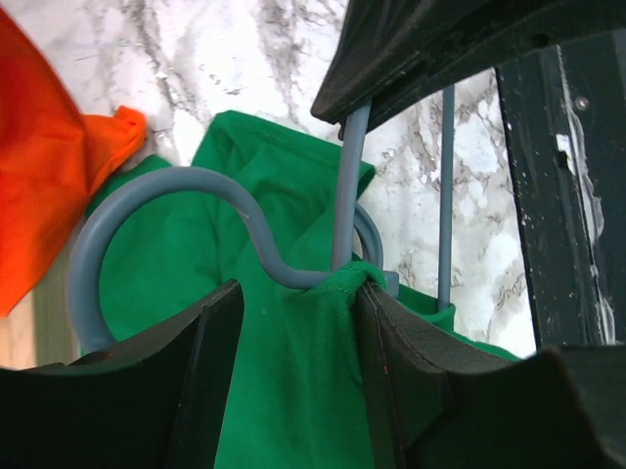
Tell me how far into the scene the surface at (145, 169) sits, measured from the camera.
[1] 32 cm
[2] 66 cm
1
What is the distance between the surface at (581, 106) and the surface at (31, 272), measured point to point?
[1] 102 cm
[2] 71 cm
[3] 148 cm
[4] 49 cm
4
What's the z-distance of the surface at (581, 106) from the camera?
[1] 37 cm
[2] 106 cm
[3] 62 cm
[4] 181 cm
1
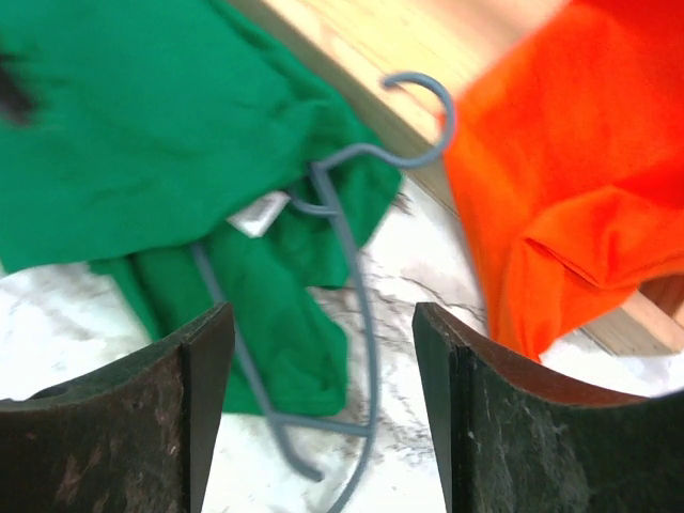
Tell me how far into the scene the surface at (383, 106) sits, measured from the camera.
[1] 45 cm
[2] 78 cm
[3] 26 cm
3
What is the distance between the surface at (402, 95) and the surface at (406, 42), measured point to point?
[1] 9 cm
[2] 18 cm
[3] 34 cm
1
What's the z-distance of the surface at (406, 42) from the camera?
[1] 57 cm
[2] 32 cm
2
